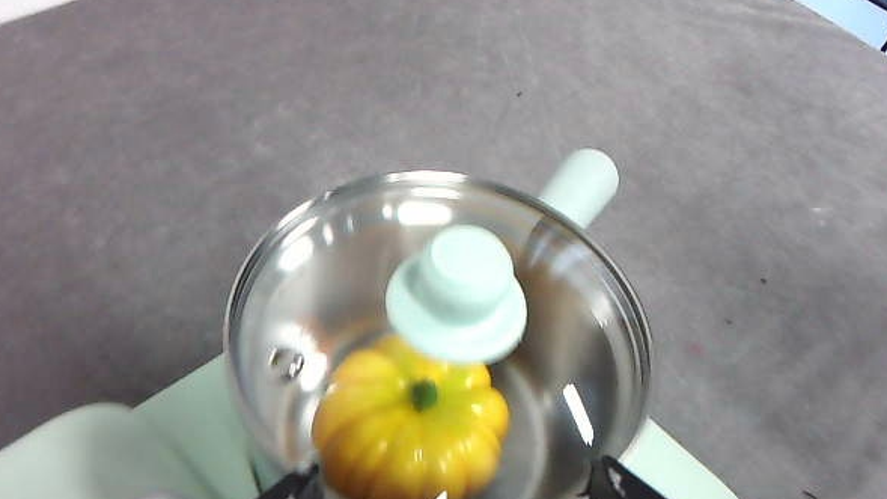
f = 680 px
[request] is the gripper right of the pumpkin? Return a boolean.
[reply] True
[request] Toward the lid in the image: is the pumpkin moved up or down?
[reply] Up.
